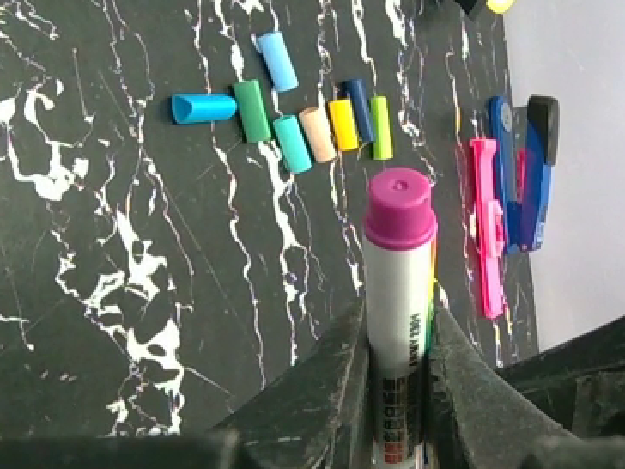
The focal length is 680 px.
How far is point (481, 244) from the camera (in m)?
0.597
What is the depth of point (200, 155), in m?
0.313
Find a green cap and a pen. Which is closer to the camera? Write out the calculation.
Green cap: at (246, 91), depth: about 33.2 cm
Pen: at (399, 222), depth: about 9.4 cm
Depths: 9.4 < 33.2
Closer: pen
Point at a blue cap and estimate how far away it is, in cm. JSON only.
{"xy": [198, 109], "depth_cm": 30.1}
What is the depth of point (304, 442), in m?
0.074
